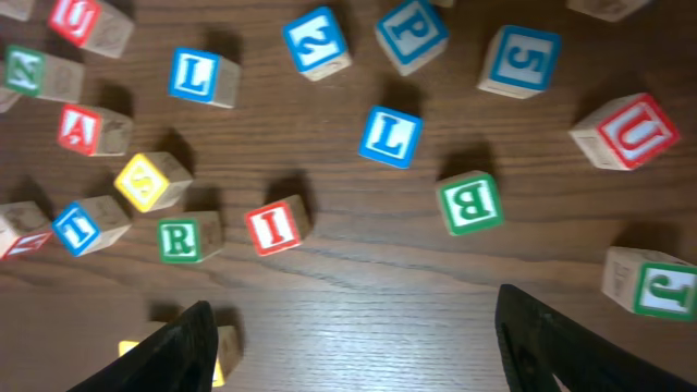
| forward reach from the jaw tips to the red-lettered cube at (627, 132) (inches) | 4 |
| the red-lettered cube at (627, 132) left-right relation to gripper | right |
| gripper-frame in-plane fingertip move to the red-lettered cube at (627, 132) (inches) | 6 to the right; 1 up |
